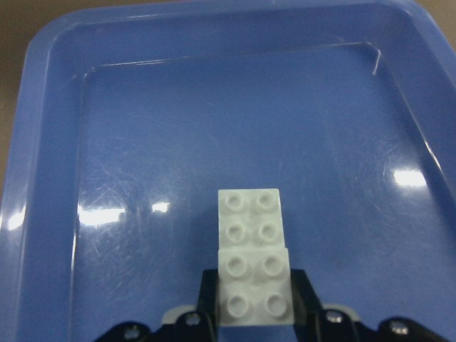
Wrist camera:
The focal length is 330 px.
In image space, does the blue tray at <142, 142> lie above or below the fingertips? above
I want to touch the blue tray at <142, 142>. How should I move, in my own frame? 0.067 m left; 0.072 m up; 0.055 m forward
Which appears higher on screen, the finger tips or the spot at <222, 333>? the finger tips
